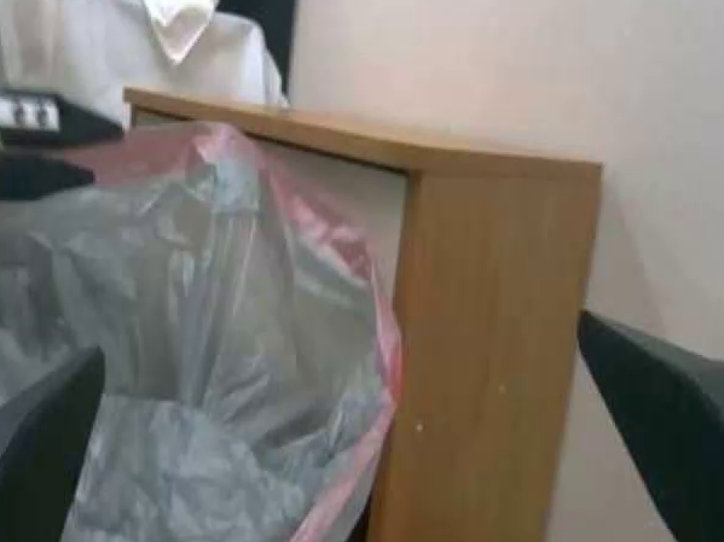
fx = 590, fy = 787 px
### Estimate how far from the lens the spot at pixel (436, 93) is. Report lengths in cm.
76.8cm

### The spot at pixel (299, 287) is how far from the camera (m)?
0.392m

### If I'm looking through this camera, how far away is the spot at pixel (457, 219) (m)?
0.441m

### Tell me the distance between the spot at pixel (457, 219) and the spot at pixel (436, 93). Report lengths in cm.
35.7cm

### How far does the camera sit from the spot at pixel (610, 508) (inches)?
25.9in

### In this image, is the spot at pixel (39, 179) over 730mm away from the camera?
no

